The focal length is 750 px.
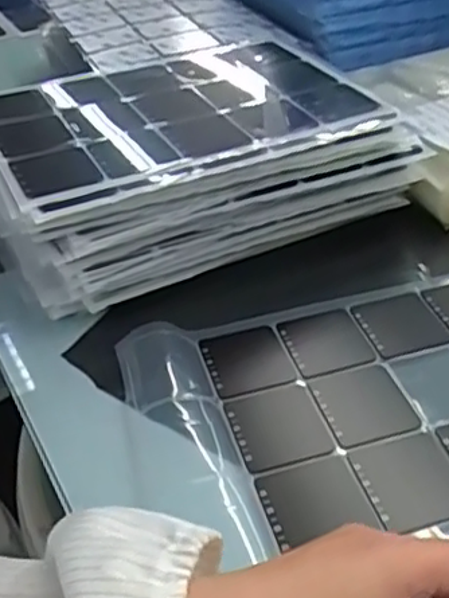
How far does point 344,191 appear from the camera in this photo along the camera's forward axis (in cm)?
54.3

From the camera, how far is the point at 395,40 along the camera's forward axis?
72.7 centimetres

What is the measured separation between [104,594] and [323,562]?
7.7 cm

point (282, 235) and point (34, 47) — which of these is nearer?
point (282, 235)

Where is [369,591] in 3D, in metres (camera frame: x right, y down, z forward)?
(0.050, 0.102, 0.261)

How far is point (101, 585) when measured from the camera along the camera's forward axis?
0.253 m

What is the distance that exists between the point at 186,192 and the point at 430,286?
18.3cm

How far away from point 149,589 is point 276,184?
0.315 metres

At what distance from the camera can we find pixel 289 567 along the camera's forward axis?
0.887ft

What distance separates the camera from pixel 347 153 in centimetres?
52.0

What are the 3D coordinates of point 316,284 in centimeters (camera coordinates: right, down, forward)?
(7.4, -1.2, 59.8)

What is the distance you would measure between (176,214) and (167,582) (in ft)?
0.904

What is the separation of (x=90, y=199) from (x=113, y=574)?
255 millimetres

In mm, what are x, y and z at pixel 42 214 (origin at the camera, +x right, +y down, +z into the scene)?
(-108, -50, 451)

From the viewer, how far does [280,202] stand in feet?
1.708

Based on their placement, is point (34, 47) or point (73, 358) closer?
point (73, 358)

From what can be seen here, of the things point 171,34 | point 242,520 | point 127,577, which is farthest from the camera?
point 171,34

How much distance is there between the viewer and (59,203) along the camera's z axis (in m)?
0.452

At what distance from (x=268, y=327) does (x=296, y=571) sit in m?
0.238

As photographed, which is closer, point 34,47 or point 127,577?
point 127,577

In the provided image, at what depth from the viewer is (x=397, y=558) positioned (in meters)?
0.267

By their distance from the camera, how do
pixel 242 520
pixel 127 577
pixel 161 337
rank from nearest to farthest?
pixel 127 577
pixel 242 520
pixel 161 337

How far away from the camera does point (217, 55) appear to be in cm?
65.0
